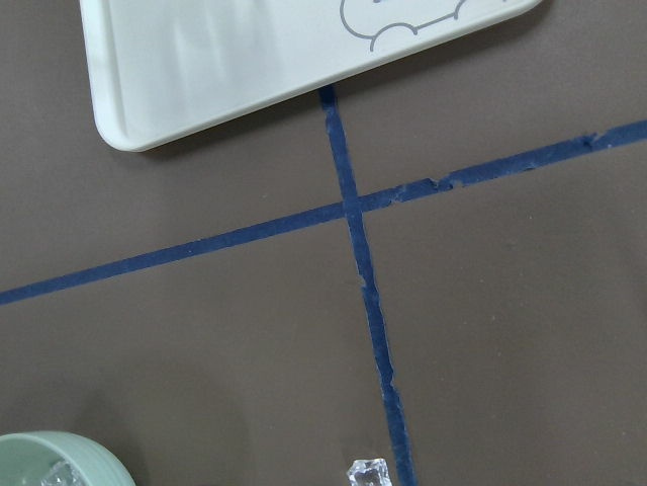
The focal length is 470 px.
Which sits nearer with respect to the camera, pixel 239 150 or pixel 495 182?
pixel 495 182

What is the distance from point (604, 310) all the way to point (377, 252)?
0.391 feet

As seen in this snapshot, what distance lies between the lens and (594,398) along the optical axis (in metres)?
0.232

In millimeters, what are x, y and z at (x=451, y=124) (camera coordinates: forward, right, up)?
(265, 72, 66)

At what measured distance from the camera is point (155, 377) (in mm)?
313

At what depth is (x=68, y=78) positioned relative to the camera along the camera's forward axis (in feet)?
1.181

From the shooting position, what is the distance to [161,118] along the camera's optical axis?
325mm

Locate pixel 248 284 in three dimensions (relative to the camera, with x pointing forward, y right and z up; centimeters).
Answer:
(29.7, -4.9, -2.7)

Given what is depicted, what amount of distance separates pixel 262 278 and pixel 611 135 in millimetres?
209

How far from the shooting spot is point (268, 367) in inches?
11.35

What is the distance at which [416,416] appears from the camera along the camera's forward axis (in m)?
0.258

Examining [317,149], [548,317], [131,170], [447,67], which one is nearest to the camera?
[548,317]

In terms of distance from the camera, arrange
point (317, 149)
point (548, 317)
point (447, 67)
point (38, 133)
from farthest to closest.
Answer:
1. point (38, 133)
2. point (317, 149)
3. point (447, 67)
4. point (548, 317)

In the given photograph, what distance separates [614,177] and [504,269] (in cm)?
7.1

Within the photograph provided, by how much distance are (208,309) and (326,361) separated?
0.086 metres

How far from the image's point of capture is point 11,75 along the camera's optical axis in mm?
380

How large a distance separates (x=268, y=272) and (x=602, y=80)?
0.700 feet

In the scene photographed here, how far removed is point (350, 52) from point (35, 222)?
10.57 inches

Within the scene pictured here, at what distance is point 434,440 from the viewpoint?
25.4cm

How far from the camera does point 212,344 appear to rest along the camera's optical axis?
0.302 meters

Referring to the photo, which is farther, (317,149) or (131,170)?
(131,170)

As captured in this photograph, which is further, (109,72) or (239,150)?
(109,72)

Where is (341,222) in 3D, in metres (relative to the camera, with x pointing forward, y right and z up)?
(0.281, 0.010, 0.012)
